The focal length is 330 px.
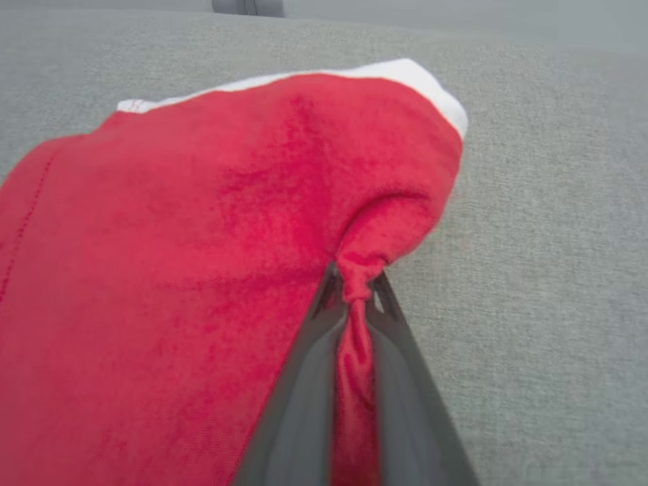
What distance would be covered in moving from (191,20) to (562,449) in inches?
14.09

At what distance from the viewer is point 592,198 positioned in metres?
0.178

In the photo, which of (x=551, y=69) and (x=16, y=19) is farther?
(x=16, y=19)

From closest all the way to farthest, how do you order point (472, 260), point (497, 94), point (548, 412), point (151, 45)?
point (548, 412)
point (472, 260)
point (497, 94)
point (151, 45)

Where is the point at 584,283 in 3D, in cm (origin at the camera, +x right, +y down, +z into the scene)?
(12.9, 2.0, 15.6)

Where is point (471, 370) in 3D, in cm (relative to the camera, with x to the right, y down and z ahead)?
(6.4, 5.5, 14.0)

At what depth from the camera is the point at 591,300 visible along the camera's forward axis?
0.499 ft

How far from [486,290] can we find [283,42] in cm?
22.4

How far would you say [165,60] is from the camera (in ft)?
0.767

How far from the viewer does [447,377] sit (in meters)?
0.139

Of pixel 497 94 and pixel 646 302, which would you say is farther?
pixel 497 94

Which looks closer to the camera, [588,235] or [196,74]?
[588,235]

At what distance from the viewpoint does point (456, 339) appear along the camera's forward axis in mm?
146

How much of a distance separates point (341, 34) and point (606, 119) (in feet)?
0.652

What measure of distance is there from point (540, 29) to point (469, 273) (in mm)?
516

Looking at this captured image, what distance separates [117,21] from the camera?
0.864ft

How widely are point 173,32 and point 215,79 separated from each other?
0.248 feet

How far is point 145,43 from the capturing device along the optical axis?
0.245 m

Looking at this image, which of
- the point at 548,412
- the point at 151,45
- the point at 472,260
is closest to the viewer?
the point at 548,412

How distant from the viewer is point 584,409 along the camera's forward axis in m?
0.133

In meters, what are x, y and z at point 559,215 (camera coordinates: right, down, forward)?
(0.128, -0.015, 0.172)

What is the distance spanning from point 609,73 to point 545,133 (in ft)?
0.352

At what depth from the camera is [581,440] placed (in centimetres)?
12.8
